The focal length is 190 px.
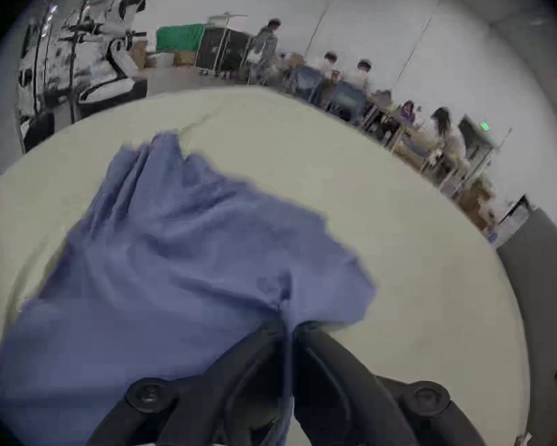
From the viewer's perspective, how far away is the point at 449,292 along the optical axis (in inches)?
10.74

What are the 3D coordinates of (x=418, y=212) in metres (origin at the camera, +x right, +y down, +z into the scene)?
(0.405, -0.037, 0.469)

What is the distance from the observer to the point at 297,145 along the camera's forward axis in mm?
457

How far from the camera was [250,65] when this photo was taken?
2566mm

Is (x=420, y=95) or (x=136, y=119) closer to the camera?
(x=136, y=119)

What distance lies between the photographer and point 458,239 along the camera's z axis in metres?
0.49

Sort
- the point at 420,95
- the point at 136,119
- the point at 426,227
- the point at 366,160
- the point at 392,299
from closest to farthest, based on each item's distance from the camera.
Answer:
the point at 392,299
the point at 136,119
the point at 426,227
the point at 366,160
the point at 420,95

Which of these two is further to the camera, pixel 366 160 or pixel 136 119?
pixel 366 160

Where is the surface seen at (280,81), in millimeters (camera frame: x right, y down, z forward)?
(1, -2604, 2975)

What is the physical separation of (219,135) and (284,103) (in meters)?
0.63

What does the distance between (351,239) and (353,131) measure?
87.1cm

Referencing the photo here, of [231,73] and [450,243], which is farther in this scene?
[231,73]

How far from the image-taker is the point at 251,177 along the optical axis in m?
0.30

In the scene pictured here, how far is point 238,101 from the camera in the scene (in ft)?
2.04

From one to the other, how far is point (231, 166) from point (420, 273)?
376 millimetres

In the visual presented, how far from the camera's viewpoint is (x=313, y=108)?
3.291ft

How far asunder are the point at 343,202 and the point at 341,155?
251 millimetres

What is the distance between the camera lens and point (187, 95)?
55.1 cm

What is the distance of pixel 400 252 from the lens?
0.30m

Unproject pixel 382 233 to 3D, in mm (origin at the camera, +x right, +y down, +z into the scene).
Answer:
(188, 17, 319)

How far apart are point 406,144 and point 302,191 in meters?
2.62

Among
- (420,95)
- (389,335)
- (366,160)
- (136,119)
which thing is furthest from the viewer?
(420,95)
